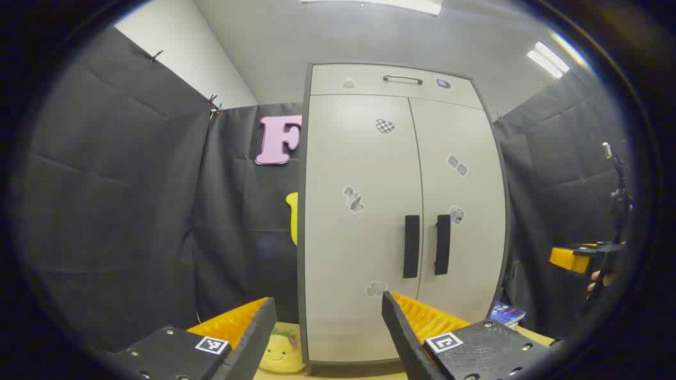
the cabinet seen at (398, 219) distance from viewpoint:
17.3 in
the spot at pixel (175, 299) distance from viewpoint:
22.7 in
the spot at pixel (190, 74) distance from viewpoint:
42.6 in
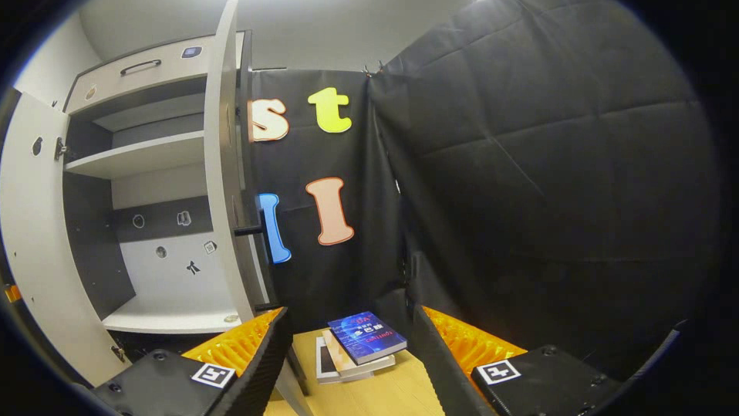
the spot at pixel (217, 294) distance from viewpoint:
23.6 in
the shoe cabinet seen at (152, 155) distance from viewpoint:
14.4 in
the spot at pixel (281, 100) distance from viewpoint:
38.2 in
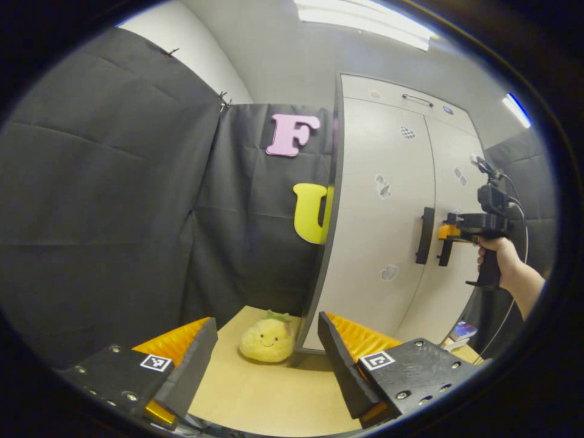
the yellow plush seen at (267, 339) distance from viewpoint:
20.6 in
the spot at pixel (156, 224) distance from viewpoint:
26.4 in
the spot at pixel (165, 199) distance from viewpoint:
28.2 in
